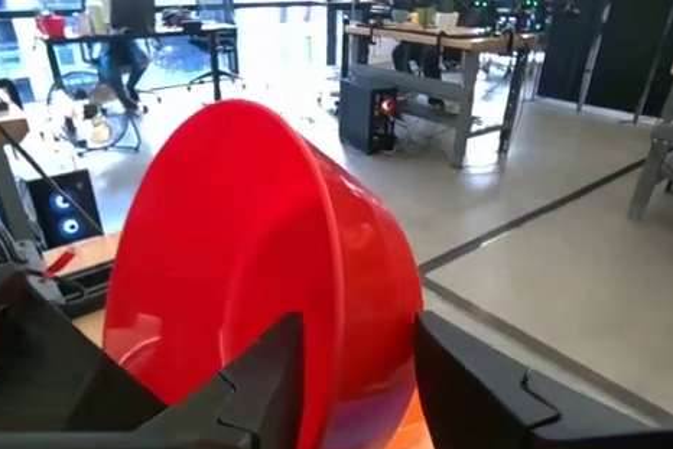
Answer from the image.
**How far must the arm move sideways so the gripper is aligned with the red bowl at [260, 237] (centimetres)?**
left: 4

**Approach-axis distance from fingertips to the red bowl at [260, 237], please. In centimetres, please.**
8

